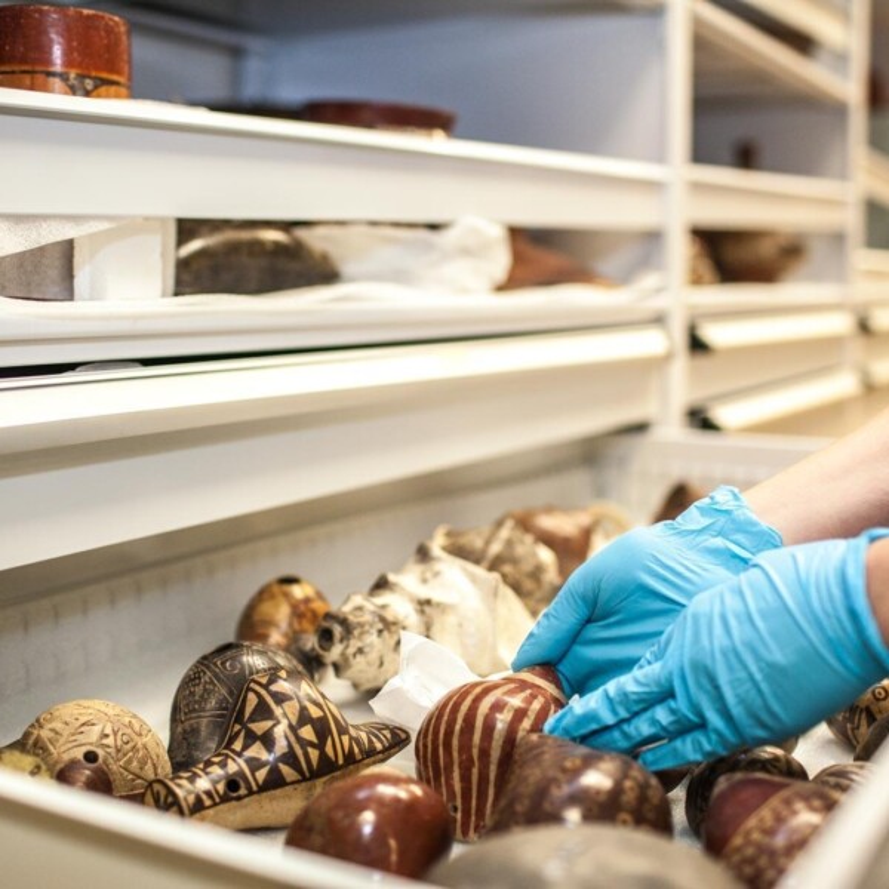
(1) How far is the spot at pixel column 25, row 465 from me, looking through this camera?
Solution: about 107.0 cm
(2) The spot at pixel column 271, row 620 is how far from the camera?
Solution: about 124.4 cm
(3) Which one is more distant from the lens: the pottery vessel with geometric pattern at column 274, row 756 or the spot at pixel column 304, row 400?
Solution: the spot at pixel column 304, row 400
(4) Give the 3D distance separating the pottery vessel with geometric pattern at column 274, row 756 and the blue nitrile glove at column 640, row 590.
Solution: about 24.8 cm
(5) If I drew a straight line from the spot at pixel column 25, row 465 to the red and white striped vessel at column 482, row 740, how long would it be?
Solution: about 29.4 cm
